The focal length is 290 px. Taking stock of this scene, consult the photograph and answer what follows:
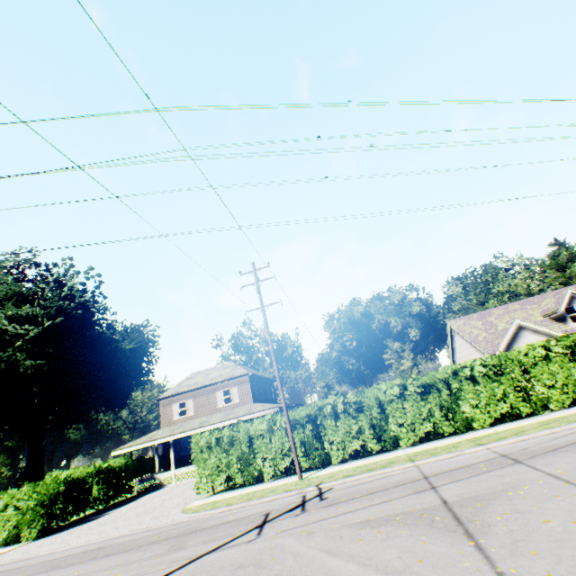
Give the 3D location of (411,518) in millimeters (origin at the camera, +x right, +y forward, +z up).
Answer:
(2931, 6820, -5467)

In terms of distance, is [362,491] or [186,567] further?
[362,491]

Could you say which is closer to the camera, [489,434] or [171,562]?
[171,562]

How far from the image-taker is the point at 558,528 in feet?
16.3

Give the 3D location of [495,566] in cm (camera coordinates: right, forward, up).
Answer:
(322, 446, -432)

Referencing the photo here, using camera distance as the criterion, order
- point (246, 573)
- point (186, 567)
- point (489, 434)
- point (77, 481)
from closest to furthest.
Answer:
point (246, 573) → point (186, 567) → point (489, 434) → point (77, 481)

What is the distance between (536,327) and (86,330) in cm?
5818

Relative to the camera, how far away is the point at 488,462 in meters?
9.39

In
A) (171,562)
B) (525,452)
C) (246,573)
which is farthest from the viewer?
(525,452)

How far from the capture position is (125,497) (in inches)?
1006

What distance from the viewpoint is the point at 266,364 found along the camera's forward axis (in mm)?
77688

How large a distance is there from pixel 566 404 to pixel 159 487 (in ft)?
99.2

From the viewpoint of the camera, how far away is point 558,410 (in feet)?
44.5

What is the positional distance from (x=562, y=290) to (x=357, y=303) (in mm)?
43141

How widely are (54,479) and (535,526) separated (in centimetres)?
2516

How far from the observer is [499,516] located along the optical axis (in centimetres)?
590

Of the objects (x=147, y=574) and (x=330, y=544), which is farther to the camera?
(x=147, y=574)

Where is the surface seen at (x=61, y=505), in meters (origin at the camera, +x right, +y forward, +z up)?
(-16.15, 20.55, -15.51)

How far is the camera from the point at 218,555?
25.1ft

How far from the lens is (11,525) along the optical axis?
16.8 m

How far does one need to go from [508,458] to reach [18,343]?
5041 centimetres

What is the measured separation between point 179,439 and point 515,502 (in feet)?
98.0

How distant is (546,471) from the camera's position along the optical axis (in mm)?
7469
